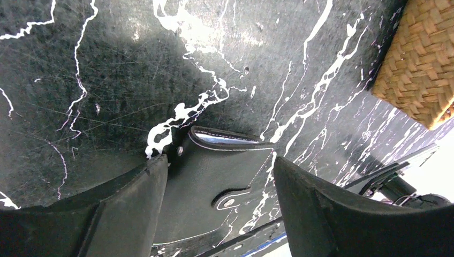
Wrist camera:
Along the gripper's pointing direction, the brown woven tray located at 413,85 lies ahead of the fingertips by 0.065 m.
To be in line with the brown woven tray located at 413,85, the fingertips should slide 0.157 m to the right.
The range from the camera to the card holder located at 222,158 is 0.143 m.
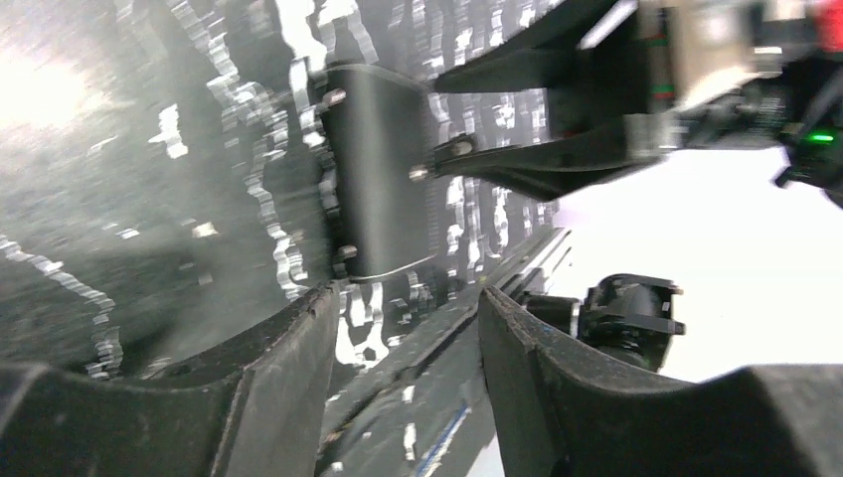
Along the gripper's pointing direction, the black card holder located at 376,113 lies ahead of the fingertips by 0.100 m.
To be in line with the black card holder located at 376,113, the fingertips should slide 0.016 m to the left.
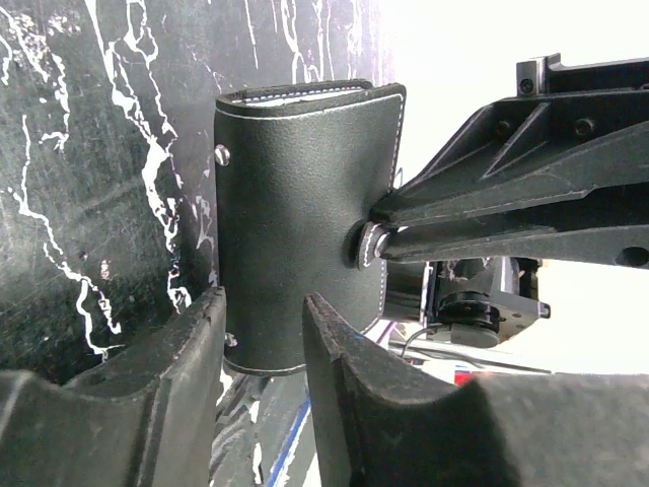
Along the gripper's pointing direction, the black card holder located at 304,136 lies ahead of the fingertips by 0.025 m.
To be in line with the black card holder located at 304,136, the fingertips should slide 0.013 m to the right.
